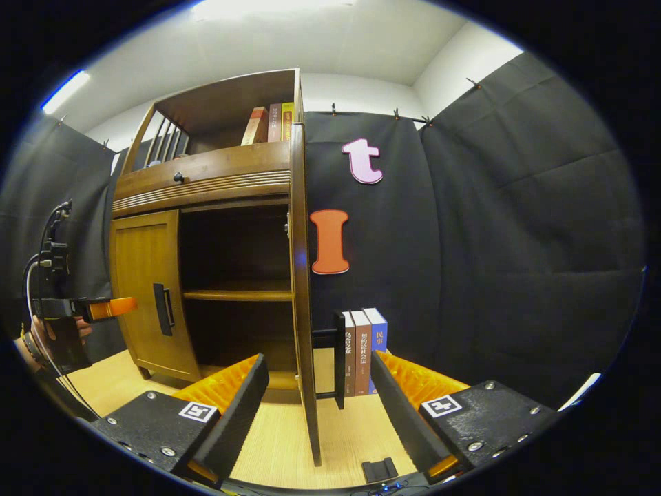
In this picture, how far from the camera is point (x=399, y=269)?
Roughly 101.4 centimeters from the viewpoint.

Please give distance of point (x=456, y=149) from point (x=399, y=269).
About 78.0 centimeters, straight-line.

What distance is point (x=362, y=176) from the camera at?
Its depth is about 103.4 centimeters.

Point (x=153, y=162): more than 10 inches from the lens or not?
yes

